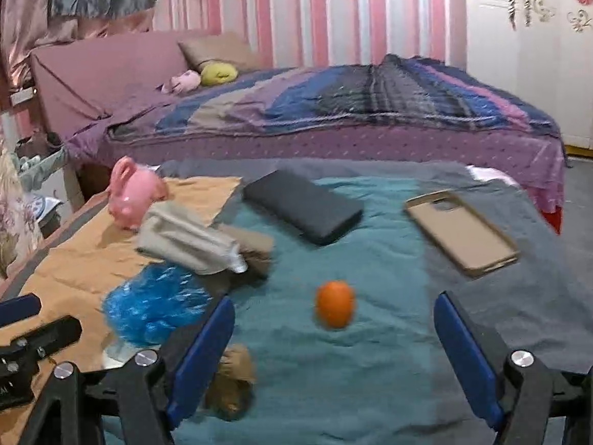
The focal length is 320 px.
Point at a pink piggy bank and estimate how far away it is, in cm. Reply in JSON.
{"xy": [131, 192], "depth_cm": 34.3}
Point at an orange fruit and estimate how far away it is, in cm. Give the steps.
Location: (335, 304)
Endpoints: (334, 280), (334, 330)
Apparent size = 330 - 280 = 50 px
True size ≈ 3.9 cm
Distance = focal length * true size / apparent size = 320 * 3.9 / 50 = 25.0 cm
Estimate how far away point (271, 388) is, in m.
0.185
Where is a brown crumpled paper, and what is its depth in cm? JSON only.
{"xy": [228, 382], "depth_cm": 16.7}
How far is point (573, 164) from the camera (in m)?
1.827
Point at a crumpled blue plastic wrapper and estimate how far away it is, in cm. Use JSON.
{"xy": [155, 305], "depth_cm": 18.3}
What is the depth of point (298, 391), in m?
0.183
